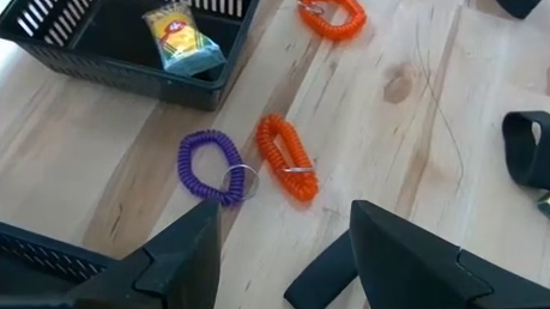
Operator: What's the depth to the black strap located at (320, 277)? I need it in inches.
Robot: 8.6
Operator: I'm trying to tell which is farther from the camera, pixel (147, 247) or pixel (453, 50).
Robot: pixel (453, 50)
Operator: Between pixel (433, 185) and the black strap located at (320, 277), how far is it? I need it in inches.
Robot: 3.9
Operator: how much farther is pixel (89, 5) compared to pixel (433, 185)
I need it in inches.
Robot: 1.7
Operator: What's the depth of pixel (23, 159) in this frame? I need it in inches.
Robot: 9.9
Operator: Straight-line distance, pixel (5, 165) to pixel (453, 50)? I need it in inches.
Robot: 13.2
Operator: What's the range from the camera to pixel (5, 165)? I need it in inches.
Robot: 9.8
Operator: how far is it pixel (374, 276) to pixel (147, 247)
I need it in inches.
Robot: 2.0
